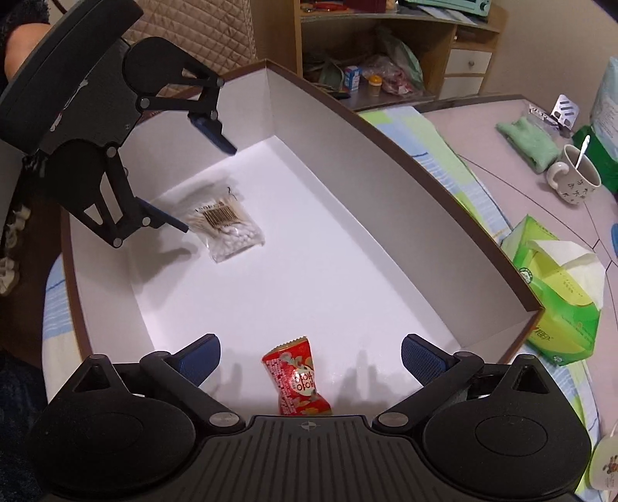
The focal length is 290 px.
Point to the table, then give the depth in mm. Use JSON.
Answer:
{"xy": [483, 128], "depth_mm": 385}

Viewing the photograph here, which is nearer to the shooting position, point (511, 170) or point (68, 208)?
point (68, 208)

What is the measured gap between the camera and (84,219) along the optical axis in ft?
0.484

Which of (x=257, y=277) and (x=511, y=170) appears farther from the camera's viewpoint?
(x=511, y=170)

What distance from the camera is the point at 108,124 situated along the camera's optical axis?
135mm

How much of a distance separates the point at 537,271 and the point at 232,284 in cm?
28.3

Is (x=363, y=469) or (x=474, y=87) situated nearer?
(x=363, y=469)

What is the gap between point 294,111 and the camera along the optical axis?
0.271 metres

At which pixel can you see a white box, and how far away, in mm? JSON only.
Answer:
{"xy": [386, 155], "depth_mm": 195}

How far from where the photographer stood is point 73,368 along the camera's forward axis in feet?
0.734

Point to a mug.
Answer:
(576, 178)

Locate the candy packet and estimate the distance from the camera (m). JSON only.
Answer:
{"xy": [297, 380], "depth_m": 0.213}

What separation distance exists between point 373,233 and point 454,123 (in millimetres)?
287

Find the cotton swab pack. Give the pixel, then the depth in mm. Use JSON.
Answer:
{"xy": [228, 228], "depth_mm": 264}

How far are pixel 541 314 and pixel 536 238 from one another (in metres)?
0.123

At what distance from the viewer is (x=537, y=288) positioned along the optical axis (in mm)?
191

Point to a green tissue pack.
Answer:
[556, 309]

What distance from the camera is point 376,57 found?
0.846m

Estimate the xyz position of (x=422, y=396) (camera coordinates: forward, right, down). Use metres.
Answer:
(0.064, 0.029, 0.033)

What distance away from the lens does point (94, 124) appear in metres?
0.127

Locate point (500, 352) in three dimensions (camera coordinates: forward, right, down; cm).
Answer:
(13.5, 11.2, 5.0)

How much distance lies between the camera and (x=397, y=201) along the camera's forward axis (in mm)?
214

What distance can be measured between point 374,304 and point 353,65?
3.224 ft
